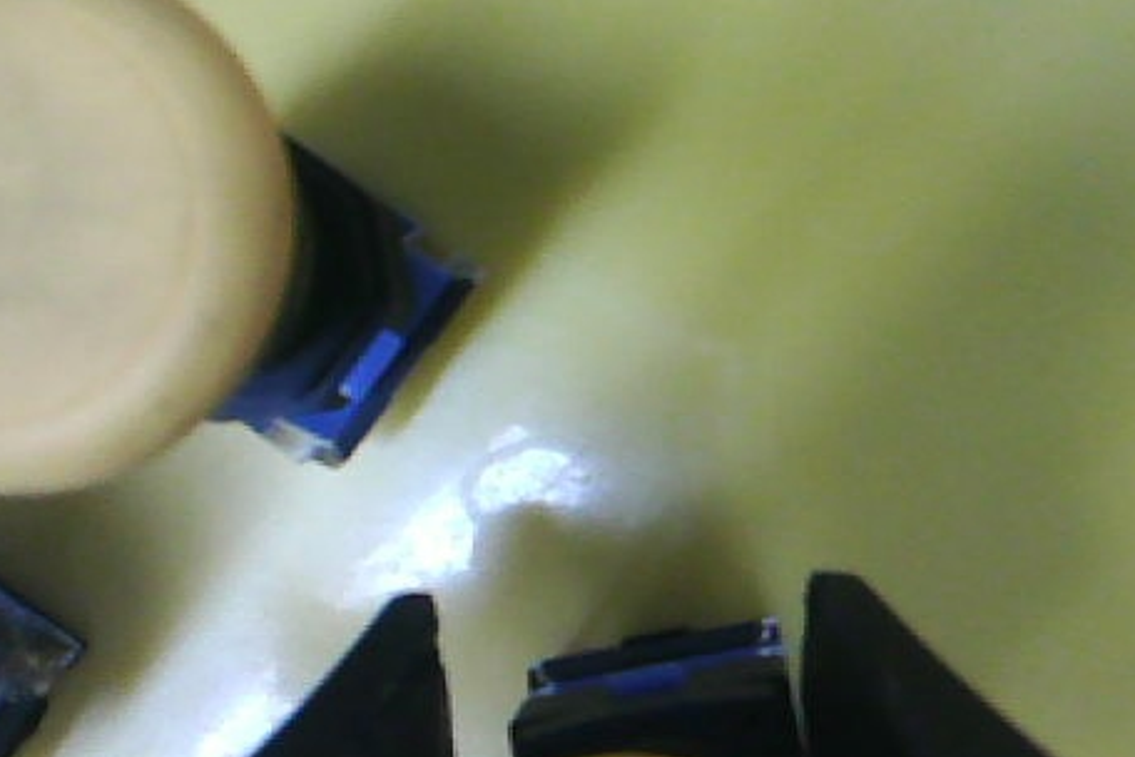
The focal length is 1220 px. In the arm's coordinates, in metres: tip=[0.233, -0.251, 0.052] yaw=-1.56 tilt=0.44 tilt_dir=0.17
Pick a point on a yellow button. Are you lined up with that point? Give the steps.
Yellow button: at (60, 195)
Spot straight below the gripper: (646, 684)
Gap right in the picture ≈ -0.037 m
Gap up in the picture ≈ 0.040 m
Picture right, in the arm's axes = (cos(yaw), sin(yaw)) = (cos(-1.56), sin(-1.56)) = (0.011, -1.000)
Picture up, in the arm's axes = (-sin(yaw), cos(yaw)) = (1.000, 0.011)
Move = gap right * picture right + gap up * picture up = -0.037 * (0.011, -1.000) + 0.040 * (1.000, 0.011) = (0.040, 0.037) m
Goal = tip + move = (0.233, -0.251) + (0.040, 0.037) = (0.273, -0.214) m
Distance to move = sqrt(0.040^2 + 0.037^2) = 0.054 m
Lined up (within 0.02 m)? 0.054 >= 0.02, so no
